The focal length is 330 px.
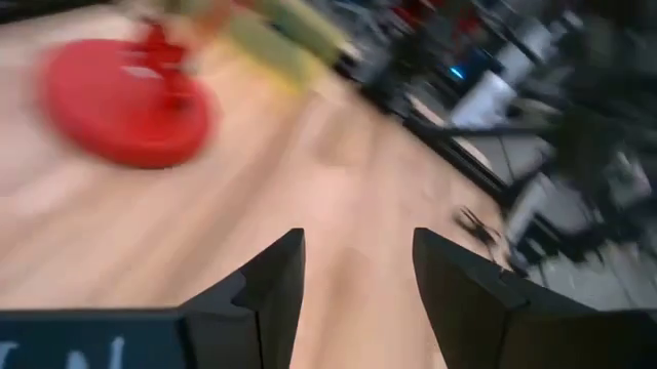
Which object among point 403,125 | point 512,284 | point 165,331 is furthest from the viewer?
point 403,125

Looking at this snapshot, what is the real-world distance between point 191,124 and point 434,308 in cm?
29.2

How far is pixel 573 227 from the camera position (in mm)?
792

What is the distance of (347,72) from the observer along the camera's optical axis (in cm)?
64.6

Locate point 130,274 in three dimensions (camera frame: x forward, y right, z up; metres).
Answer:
(0.237, -0.144, -0.062)

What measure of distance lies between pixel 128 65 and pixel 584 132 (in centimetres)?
44.5

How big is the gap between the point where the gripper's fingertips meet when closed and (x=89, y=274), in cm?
21.1

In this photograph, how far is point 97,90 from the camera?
275 millimetres

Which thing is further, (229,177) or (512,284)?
(229,177)

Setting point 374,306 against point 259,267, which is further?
point 374,306

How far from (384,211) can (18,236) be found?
0.371 metres

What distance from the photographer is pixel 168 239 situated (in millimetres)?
267

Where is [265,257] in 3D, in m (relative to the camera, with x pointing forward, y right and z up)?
(0.082, -0.016, -0.017)

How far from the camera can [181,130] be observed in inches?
11.93

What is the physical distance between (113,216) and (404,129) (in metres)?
0.534

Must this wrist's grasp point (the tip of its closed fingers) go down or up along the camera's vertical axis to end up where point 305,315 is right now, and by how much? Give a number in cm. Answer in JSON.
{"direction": "down", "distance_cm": 9.6}

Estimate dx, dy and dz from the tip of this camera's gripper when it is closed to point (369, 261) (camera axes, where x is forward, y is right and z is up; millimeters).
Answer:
(277, 34, -67)

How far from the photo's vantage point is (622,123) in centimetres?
31.9

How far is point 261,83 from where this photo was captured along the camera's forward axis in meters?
0.467

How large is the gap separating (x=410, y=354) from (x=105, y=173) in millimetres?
332

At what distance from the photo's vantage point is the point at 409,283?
0.406 meters

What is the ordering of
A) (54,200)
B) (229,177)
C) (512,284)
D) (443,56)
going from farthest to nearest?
1. (443,56)
2. (229,177)
3. (54,200)
4. (512,284)

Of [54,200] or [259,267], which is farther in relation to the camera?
[54,200]

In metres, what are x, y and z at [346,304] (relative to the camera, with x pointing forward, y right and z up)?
(0.332, 0.015, -0.118)

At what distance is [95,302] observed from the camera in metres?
0.215

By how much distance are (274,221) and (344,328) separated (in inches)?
4.88

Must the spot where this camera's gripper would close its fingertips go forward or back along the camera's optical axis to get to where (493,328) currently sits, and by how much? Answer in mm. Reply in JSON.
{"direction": "back", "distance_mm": 46}
